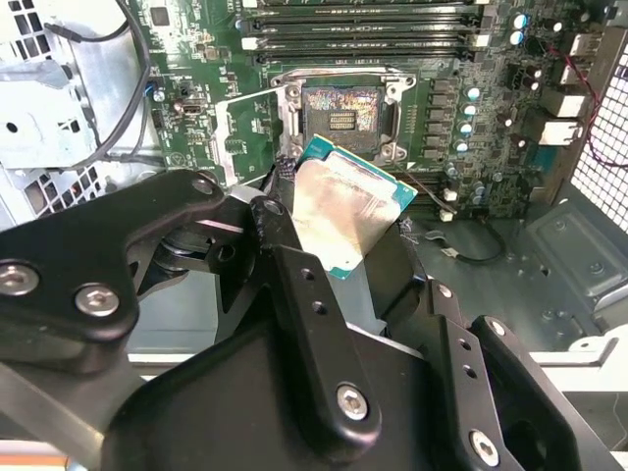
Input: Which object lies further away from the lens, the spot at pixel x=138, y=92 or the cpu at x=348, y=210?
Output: The spot at pixel x=138, y=92.
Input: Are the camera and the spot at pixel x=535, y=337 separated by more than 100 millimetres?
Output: Yes.
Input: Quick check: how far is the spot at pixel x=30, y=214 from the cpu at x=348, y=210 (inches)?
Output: 8.9 inches.
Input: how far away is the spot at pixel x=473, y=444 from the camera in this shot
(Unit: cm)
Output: 6.4 centimetres.
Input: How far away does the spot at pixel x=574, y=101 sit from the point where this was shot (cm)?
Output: 25.3 centimetres.
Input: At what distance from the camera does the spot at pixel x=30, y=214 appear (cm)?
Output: 25.2 centimetres.
